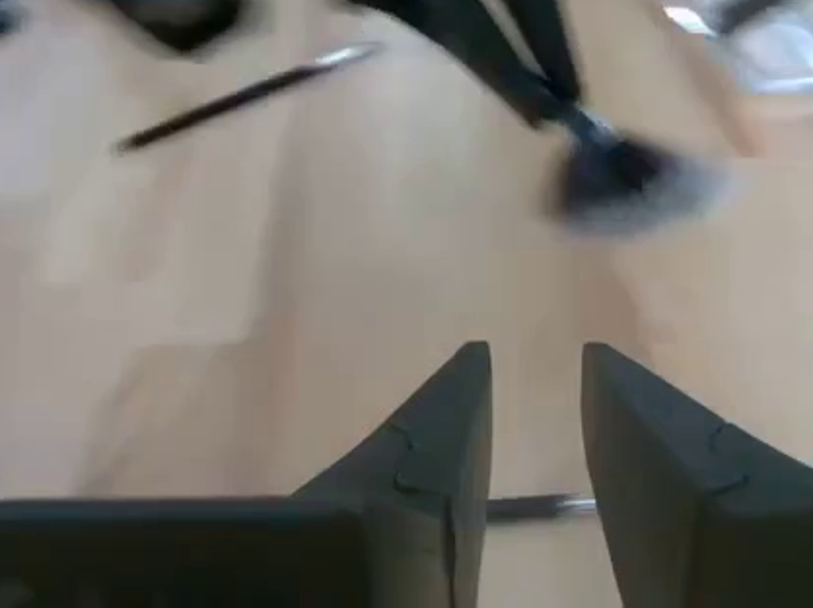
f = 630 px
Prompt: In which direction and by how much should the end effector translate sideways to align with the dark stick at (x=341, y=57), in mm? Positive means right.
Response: -87

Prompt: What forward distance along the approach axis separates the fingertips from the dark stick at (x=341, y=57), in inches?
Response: 10.4

